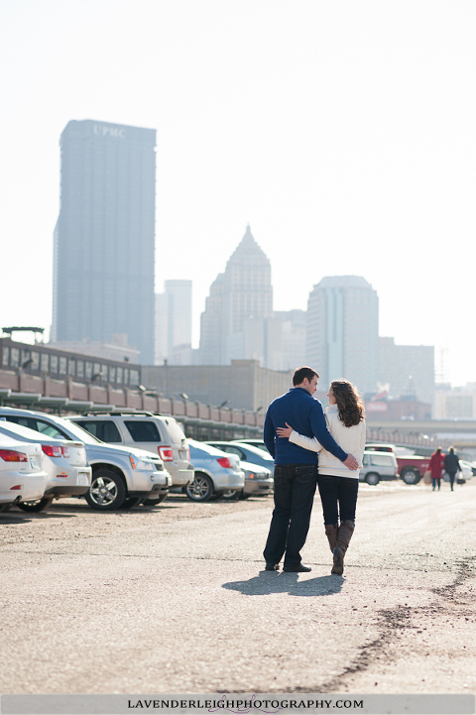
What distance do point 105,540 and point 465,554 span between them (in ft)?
13.8

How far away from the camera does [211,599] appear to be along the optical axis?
6492 mm

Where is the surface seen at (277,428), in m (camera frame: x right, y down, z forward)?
(0.37, 0.68, 8.47)

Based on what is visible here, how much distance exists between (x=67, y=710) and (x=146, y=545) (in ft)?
21.3

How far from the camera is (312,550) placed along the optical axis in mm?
10195

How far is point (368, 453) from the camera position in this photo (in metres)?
46.8

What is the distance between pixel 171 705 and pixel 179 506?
1487cm

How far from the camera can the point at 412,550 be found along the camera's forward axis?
10227 mm

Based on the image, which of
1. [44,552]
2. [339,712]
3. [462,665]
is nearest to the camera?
[339,712]

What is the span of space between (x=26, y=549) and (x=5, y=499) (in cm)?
300

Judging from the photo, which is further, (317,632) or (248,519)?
(248,519)

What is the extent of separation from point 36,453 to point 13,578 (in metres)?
5.84

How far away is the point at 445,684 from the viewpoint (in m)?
4.28

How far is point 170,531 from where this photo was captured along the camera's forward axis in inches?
484

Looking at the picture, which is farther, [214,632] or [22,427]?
[22,427]

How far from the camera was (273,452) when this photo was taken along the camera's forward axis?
28.3ft

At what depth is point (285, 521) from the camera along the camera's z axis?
8.45m

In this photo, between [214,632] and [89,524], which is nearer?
[214,632]

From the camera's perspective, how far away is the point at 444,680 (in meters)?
4.35

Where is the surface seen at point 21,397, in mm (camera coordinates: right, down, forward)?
(-9370, 1715, 38406)

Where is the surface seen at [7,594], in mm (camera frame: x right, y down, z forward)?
(-1709, 1756, 6582)

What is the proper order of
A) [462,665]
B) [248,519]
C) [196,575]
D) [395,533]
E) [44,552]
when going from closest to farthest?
[462,665]
[196,575]
[44,552]
[395,533]
[248,519]

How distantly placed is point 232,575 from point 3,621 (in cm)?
271
